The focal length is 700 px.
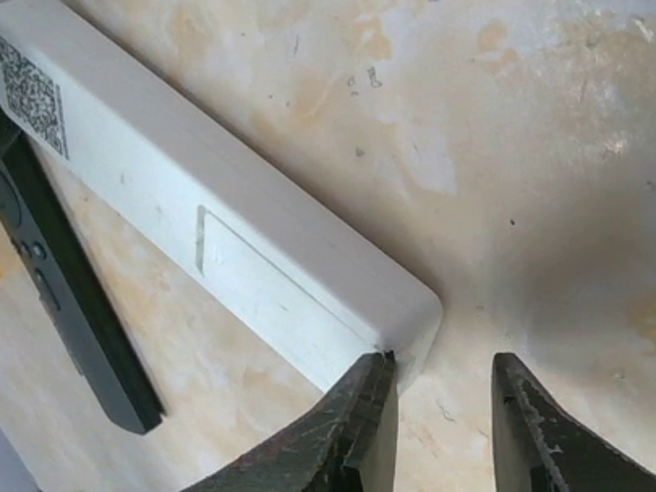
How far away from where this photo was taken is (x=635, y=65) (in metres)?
0.103

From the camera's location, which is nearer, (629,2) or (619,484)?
(619,484)

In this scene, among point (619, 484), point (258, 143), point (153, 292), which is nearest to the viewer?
point (619, 484)

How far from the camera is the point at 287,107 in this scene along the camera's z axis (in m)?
0.169

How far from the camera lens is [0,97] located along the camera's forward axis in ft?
0.733

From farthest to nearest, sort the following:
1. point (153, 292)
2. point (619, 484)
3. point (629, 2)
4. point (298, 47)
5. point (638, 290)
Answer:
point (153, 292) > point (298, 47) > point (638, 290) > point (629, 2) > point (619, 484)

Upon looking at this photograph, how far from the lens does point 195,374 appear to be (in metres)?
0.282

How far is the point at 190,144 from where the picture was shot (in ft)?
0.585

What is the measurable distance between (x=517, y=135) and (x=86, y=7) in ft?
0.459

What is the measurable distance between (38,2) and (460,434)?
0.538ft

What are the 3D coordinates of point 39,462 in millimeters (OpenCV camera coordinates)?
(-213, 164, 568)

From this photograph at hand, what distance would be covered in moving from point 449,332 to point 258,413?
11.6 cm

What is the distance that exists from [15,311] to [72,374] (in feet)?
0.161

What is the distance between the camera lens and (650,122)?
10.5 centimetres

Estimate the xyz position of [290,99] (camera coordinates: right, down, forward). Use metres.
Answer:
(-0.008, -0.033, 0.166)

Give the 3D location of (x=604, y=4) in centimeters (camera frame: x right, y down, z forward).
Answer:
(4.2, -3.7, 10.2)

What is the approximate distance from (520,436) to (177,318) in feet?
0.630

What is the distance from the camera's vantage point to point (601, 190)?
117 mm

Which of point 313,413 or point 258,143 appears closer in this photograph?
point 313,413

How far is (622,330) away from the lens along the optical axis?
127 mm

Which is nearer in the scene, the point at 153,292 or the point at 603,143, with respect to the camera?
the point at 603,143

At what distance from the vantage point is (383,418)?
11.7 centimetres

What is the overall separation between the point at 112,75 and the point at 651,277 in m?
0.143
